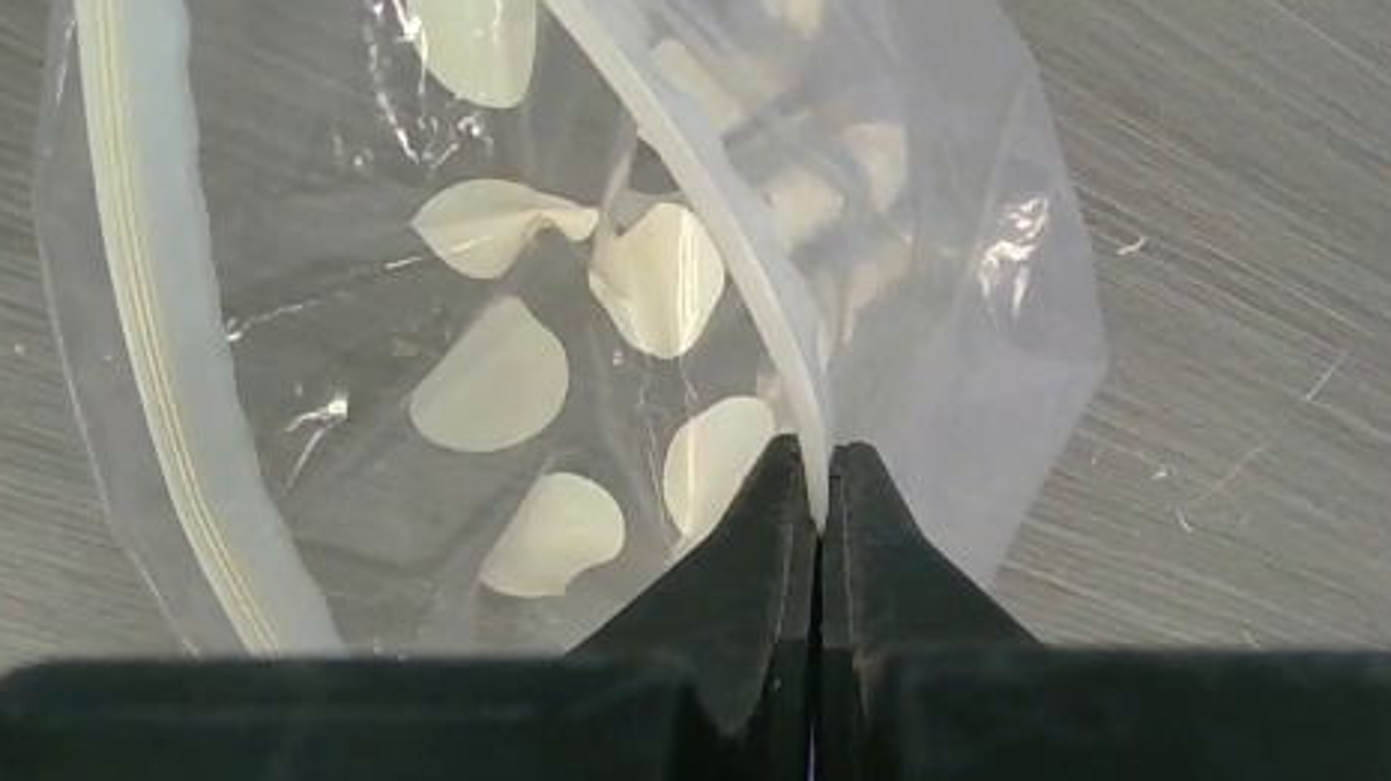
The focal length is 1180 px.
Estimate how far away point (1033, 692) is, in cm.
3.4
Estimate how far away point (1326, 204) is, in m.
0.414
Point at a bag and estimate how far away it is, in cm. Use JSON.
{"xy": [542, 127], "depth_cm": 28.3}
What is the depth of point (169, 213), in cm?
25.9
